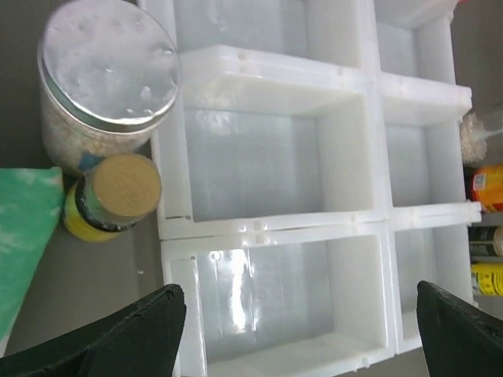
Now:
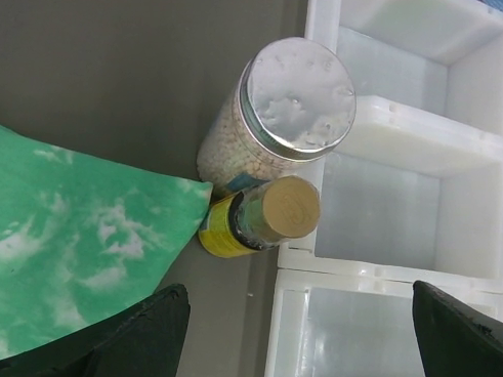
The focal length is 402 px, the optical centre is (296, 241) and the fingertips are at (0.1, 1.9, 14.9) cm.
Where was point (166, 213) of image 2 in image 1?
[13, 210]
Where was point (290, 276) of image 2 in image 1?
[173, 246]
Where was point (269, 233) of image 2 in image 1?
[112, 216]
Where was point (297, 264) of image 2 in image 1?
[177, 233]
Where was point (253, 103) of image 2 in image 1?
[58, 80]
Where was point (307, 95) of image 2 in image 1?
[120, 62]
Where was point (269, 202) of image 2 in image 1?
[100, 186]
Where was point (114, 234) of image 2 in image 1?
out of view
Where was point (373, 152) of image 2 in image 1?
[237, 103]
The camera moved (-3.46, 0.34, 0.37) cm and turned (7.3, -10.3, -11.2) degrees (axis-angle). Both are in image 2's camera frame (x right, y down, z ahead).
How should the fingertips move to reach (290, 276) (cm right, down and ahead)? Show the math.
In image 1: (173, 246)
Lens distortion: small
Corrected for the turn = (173, 246) rotated by (-7.3, 10.3, 11.2) degrees = (244, 280)
Disparity in x = 244 - 290 = -46 px
Pixels from centre = 244 - 296 = -52 px
Depth = (focal length × move right - pixels from centre × move ahead) / disparity = (402 × (-3.46) - (-52) × 0.37) / (-46) = (-1390.92 - (-19.24)) / (-46) = -1371.68 / (-46) = 29.8 cm
Right of the camera = (x - centre x) × depth / focal length = (290 - 296) × 29.8 / 402 = -0.4 cm
Down from the camera = (y - centre y) × depth / focal length = (276 - 241) × 29.8 / 402 = 2.6 cm
From the fingertips = (right, down, depth) - fingertips = (-0.4, 2.6, 29.8) - (0.1, 1.9, 14.9) = (-0.5, 0.7, 14.9) cm
Between the fingers? no
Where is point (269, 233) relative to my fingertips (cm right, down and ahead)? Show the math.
In image 1: (112, 216)
Lens distortion: small
Corrected for the turn = (112, 216) rotated by (-7.3, 10.3, 11.2) degrees = (197, 241)
Disparity in x = 197 - 269 = -72 px
Pixels from centre = 197 - 296 = -99 px
Depth = (focal length × move right - pixels from centre × move ahead) / disparity = (402 × (-3.46) - (-99) × 0.37) / (-72) = (-1390.92 - (-36.63)) / (-72) = -1354.29 / (-72) = 18.8 cm
Right of the camera = (x - centre x) × depth / focal length = (269 - 296) × 18.8 / 402 = -1.3 cm
Down from the camera = (y - centre y) × depth / focal length = (233 - 241) × 18.8 / 402 = -0.4 cm
From the fingertips = (right, down, depth) - fingertips = (-1.3, -0.4, 18.8) - (0.1, 1.9, 14.9) = (-1.4, -2.3, 3.9) cm
Between the fingers? no
